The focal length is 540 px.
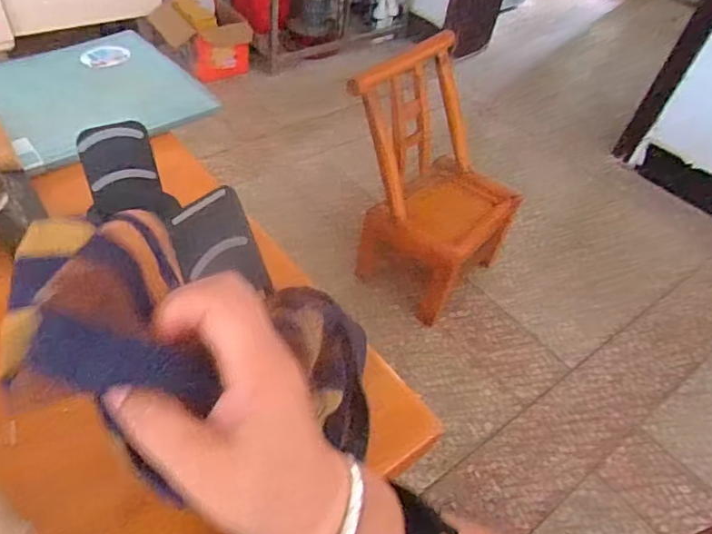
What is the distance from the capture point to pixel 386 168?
1.229 m

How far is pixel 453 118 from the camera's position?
138.7 centimetres

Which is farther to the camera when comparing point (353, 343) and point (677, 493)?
point (677, 493)

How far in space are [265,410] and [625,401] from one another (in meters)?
1.250

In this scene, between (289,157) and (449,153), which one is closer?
(449,153)

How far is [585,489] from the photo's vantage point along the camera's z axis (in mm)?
1123

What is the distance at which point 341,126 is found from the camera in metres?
1.903

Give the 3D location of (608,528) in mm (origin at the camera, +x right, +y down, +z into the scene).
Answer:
(474, 496, 1075)

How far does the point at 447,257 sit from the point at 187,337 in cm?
111.0

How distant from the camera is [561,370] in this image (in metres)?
1.295

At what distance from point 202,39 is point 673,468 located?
73.80 inches

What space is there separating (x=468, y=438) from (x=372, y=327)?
1.092ft

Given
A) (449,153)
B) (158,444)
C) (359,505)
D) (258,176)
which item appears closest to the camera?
(158,444)

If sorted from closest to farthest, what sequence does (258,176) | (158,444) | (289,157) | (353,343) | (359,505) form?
1. (158,444)
2. (359,505)
3. (353,343)
4. (258,176)
5. (289,157)

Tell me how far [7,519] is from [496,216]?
1.263m

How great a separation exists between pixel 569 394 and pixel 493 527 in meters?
0.371

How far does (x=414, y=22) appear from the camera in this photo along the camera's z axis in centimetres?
244.9

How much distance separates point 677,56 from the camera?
1965mm

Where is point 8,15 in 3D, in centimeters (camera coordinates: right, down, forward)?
(-118.8, -86.0, 173.1)

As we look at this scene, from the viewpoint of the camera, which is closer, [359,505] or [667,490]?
[359,505]

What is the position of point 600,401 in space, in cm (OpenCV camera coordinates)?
(54.3, 30.2, 126.7)

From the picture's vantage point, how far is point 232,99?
1964 millimetres

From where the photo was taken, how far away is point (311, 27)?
88.66 inches
